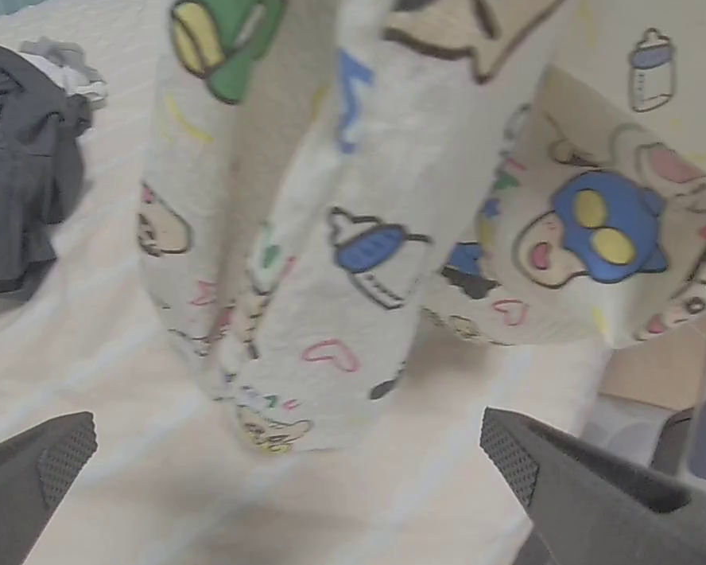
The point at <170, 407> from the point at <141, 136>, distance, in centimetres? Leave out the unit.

35.4

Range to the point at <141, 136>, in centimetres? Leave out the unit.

45.6

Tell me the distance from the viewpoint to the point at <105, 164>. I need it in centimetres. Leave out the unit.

42.0

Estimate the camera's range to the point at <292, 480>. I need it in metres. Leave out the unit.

0.270

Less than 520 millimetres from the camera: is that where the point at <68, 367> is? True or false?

True

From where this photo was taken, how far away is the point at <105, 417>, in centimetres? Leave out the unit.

27.0

